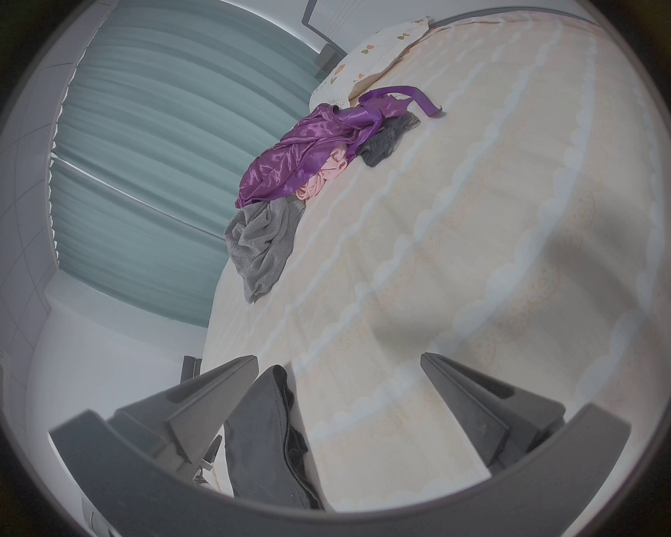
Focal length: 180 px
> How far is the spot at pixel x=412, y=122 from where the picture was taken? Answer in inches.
7.2 inches
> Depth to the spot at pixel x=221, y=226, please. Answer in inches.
56.5 inches
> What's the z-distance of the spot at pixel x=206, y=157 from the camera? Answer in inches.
41.2 inches
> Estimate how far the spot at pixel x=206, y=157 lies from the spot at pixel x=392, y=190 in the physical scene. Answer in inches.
60.8 inches
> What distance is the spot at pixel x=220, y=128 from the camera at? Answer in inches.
37.6 inches
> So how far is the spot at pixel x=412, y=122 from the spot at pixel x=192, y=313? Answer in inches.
110.8 inches
